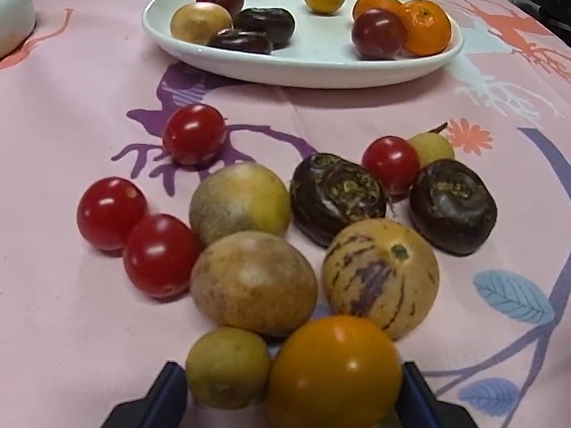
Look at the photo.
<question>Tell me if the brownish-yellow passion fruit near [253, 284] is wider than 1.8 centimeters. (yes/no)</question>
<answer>yes</answer>
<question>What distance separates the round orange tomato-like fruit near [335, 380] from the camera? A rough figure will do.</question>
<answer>10 centimeters</answer>
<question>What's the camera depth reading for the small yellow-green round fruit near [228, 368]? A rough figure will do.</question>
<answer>11 centimeters</answer>
